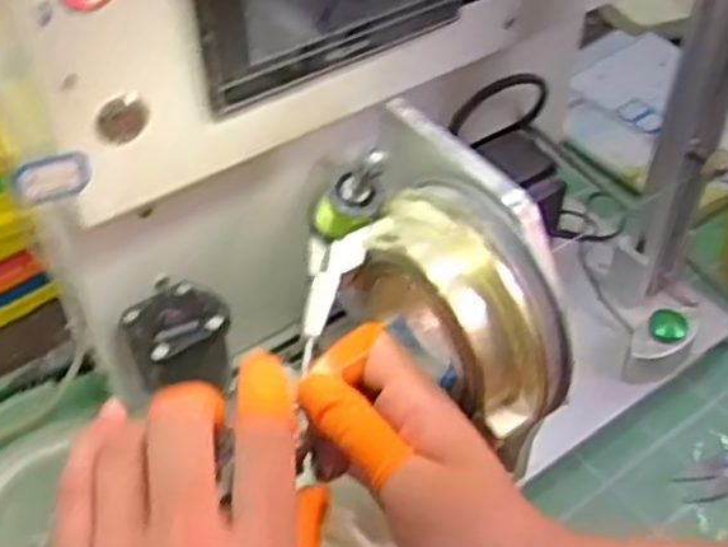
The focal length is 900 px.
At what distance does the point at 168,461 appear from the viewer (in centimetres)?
31.7

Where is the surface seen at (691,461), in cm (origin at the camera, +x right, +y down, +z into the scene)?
(19.5, 11.2, 52.5)

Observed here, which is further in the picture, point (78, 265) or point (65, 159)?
point (78, 265)

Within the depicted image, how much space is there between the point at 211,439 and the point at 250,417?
0.051 ft

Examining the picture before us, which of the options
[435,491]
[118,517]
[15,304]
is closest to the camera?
[118,517]

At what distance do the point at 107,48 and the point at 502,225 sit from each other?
0.558ft

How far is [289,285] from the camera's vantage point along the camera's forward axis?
0.54 meters

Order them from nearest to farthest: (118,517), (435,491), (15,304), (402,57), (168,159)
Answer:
(118,517) < (435,491) < (168,159) < (402,57) < (15,304)

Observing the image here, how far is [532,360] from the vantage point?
372mm

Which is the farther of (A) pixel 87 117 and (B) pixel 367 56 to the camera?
(B) pixel 367 56

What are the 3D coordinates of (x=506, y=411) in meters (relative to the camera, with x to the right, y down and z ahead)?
(0.061, 0.059, 0.383)

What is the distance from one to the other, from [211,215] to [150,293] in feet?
0.17

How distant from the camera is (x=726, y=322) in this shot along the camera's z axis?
583mm

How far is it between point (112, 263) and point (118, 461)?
17.1cm

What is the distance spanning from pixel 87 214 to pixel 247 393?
0.385ft

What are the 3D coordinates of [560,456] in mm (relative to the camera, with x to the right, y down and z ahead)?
(116, 108, 525)

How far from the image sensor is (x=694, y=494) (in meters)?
0.51

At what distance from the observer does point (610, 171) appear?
0.71 m

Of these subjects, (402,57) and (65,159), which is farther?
(402,57)

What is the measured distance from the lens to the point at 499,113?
22.96 inches

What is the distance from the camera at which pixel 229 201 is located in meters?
0.49

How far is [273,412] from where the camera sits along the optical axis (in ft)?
1.07

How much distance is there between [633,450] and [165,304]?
28.5cm
